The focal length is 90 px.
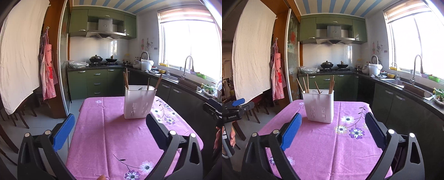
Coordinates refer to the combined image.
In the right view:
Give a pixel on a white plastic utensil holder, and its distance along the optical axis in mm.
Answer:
(319,106), 381 mm

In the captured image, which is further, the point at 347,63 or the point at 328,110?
the point at 347,63

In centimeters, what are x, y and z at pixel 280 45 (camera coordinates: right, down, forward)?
(-89.2, -78.8, 109.4)

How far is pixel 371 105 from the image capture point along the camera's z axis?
4.021ft

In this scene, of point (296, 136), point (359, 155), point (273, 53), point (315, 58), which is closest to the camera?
point (359, 155)

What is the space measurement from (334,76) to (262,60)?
150.8cm

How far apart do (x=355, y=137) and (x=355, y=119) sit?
0.419ft

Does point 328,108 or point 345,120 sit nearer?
point 328,108

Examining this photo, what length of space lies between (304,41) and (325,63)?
0.794 meters

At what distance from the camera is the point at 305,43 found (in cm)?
206.0

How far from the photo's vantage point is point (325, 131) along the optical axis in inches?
13.74

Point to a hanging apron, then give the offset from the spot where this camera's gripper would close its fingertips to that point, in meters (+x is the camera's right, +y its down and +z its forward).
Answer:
(278,77), offset (-0.865, -0.256, 1.033)

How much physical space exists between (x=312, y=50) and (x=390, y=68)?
2.031 metres

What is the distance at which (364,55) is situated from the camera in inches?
84.63

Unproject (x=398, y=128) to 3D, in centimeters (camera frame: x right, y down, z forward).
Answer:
(68.1, 38.0, 62.3)

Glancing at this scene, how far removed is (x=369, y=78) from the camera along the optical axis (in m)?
1.224

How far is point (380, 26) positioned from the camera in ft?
4.158

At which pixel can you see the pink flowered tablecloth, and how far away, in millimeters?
[326,145], 276 millimeters

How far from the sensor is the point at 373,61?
164.7cm

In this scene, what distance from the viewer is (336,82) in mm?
1969
